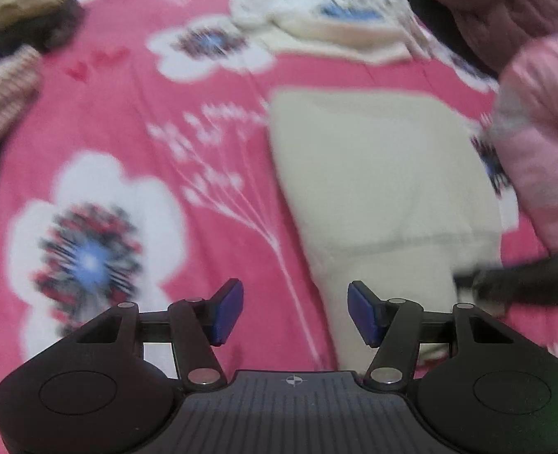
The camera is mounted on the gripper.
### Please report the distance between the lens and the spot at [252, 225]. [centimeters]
27.6 centimeters

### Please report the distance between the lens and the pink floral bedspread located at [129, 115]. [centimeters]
33.3 centimeters

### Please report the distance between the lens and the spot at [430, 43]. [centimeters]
51.7 centimeters

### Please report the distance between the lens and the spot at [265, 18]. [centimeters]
45.8 centimeters

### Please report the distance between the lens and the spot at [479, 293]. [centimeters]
17.7 centimeters

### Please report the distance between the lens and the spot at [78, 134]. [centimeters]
31.1 centimeters

